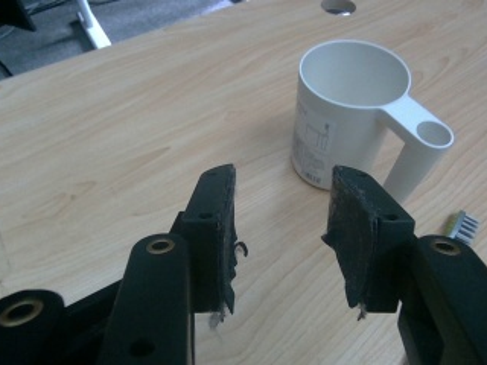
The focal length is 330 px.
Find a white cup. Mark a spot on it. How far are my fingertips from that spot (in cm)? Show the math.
Where the fingertips would meet: at (282, 188), depth ≈ 11.2 cm
White cup: at (353, 123), depth ≈ 21.3 cm
Forward = object depth - fingertip depth = 21.3 - 11.2 = 10.1 cm
Right of the fingertips ≈ 5.5 cm
Down from the fingertips ≈ -4.0 cm
Distance = sqrt(forward^2 + right^2 + down^2) = sqrt(10.1^2 + 5.5^2 + (-4.0)^2) = 12.2 cm
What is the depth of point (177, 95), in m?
0.357
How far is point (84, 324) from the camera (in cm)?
6.4
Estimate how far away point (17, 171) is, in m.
0.297
